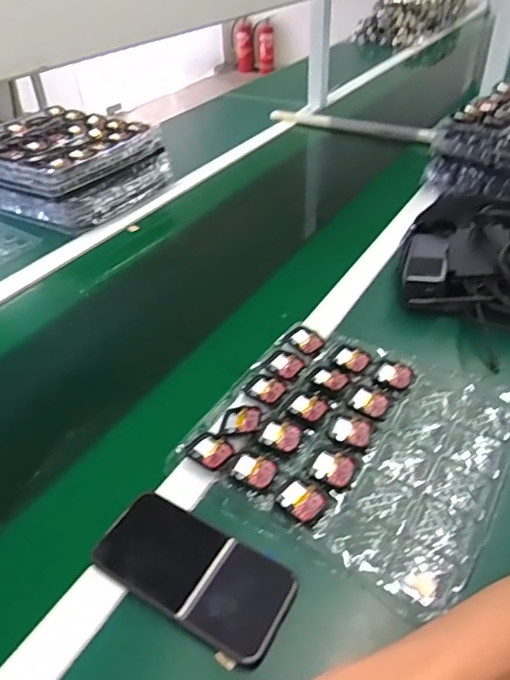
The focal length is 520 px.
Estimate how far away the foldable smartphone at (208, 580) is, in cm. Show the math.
Edges: (114, 523), (277, 631)
Actual span parallel to the image plane: about 15.8 cm
Span in the image = sqrt((277 - 114)^2 + (631 - 523)^2) = 196 px
Distance = focal length * actual span / span in the image = 520 * 15.8 / 196 = 41.9 cm
